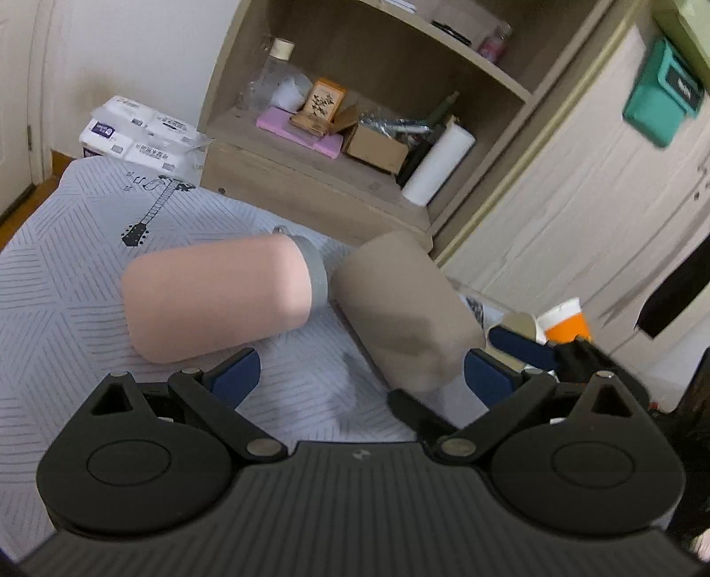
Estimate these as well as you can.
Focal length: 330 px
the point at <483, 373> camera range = 12.2 cm
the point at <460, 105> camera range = 65.5 cm
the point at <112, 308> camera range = 16.1 cm
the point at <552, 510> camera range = 3.8 cm
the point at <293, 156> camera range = 55.1 cm
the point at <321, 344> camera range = 22.7 cm
